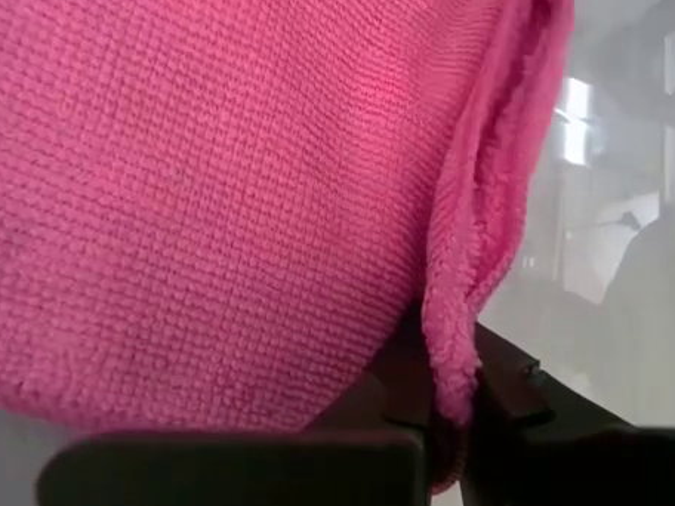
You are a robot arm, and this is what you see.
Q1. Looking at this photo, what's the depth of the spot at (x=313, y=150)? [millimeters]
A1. 109 millimeters

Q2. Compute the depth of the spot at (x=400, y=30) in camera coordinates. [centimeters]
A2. 12.1 centimeters

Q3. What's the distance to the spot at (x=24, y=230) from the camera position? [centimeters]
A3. 9.0 centimeters

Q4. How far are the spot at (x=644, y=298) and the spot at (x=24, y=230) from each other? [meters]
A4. 0.165 meters

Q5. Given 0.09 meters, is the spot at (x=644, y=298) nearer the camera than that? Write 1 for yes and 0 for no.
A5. 0

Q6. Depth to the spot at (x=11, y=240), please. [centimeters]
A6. 8.9 centimeters

